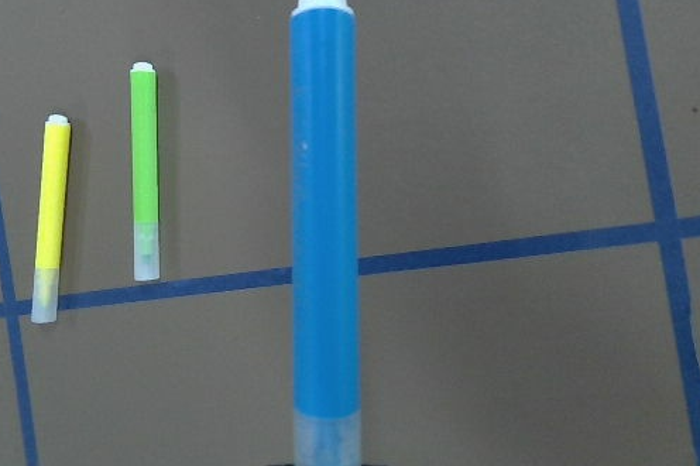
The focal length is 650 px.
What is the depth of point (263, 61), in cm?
38.6
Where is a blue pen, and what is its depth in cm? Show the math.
Position in the image: (322, 23)
Edge pixels: (294, 239), (356, 239)
Size in pixels = 356 - 294 = 62 px
True size ≈ 1.4 cm
Depth = focal length * true size / size in pixels = 650 * 1.4 / 62 = 14.7 cm
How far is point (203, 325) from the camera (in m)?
0.40
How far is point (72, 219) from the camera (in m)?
0.42
